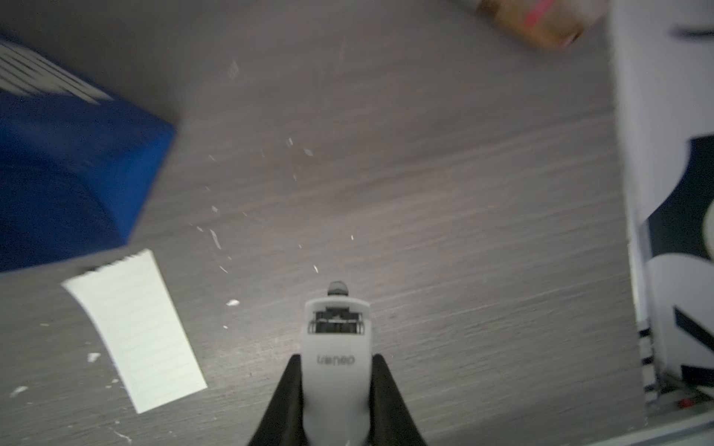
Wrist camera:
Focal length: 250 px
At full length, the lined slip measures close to five inches.
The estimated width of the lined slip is three inches.
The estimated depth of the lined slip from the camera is nine inches.
